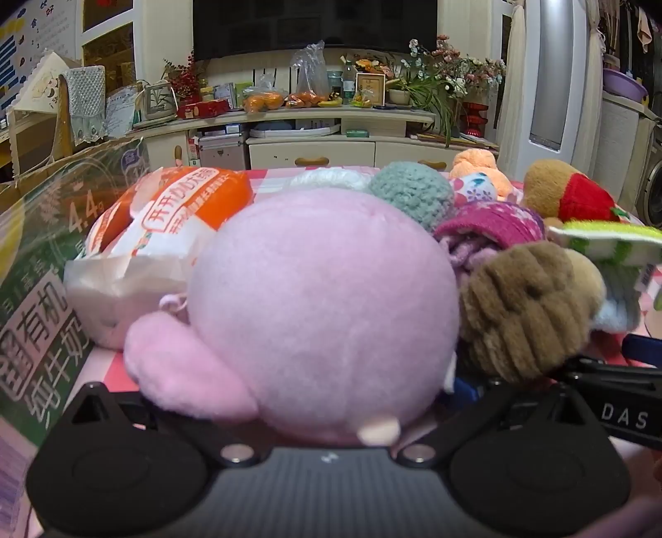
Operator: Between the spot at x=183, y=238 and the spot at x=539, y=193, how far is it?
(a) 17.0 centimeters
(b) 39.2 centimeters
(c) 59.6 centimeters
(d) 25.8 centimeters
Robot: d
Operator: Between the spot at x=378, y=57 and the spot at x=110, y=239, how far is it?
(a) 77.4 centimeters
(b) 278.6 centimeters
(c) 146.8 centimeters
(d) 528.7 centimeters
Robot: c
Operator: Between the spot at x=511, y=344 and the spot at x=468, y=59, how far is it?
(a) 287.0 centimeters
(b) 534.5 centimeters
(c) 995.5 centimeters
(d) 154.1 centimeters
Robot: d
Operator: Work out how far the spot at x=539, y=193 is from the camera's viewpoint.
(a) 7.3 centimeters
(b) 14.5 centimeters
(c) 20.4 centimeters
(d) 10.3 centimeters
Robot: c
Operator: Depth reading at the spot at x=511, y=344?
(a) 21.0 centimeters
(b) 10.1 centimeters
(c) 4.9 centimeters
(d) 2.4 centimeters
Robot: b
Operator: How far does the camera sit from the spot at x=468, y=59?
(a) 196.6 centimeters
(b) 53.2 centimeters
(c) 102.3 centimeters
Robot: c
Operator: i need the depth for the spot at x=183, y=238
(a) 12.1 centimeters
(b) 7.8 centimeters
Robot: a
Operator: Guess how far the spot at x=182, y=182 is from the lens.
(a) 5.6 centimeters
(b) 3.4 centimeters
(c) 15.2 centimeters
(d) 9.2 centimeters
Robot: c
